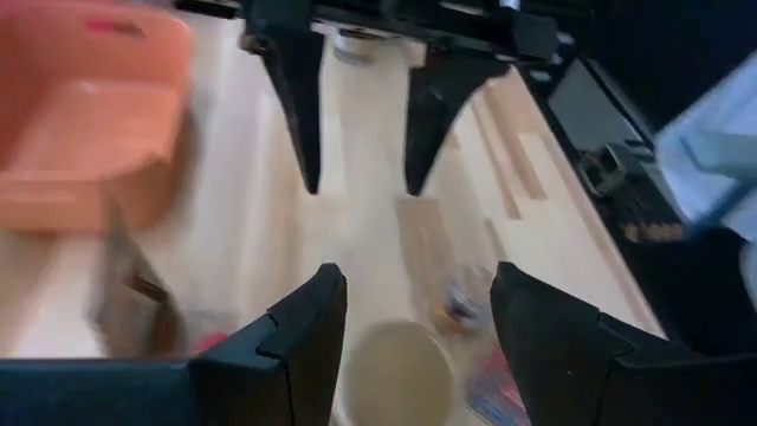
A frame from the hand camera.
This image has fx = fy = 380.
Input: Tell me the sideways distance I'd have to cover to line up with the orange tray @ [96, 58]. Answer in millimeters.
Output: 287 to the left
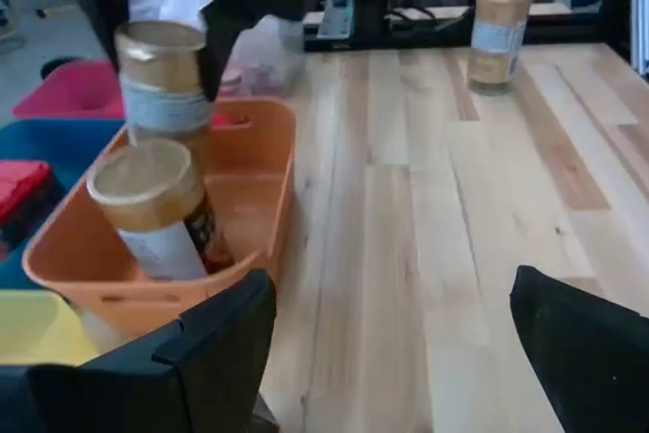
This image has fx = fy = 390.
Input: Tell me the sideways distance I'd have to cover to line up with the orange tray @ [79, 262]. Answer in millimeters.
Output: 201 to the left
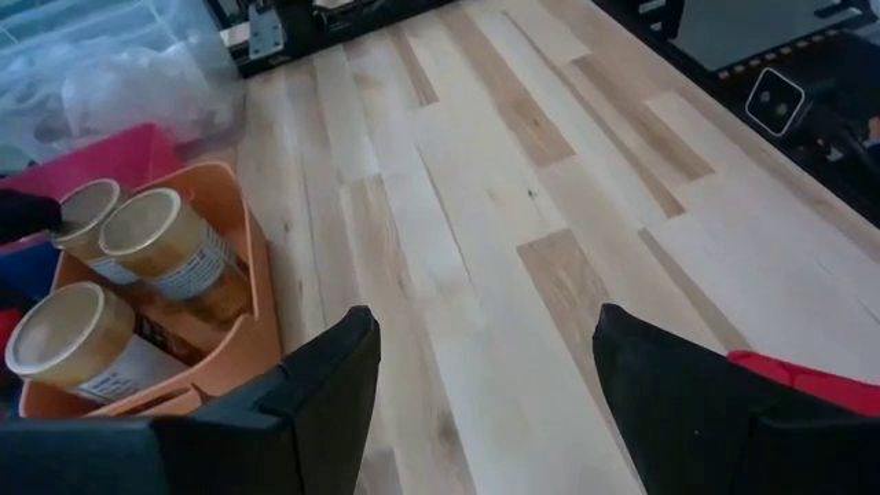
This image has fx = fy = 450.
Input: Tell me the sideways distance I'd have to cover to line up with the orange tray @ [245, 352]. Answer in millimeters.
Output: 141 to the left
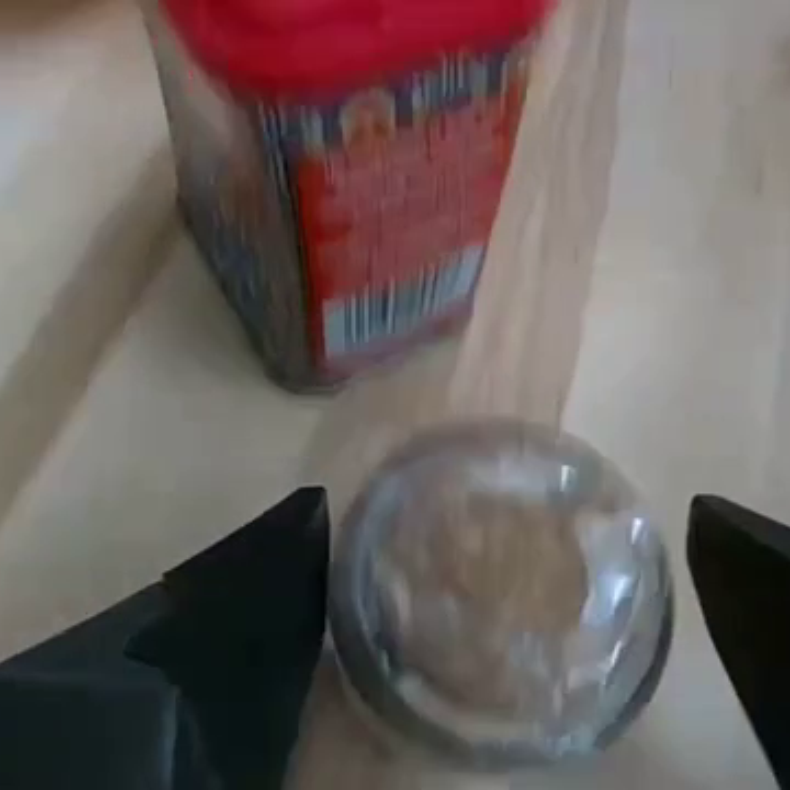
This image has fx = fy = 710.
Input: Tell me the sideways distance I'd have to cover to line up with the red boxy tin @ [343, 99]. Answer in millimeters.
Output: 22 to the left
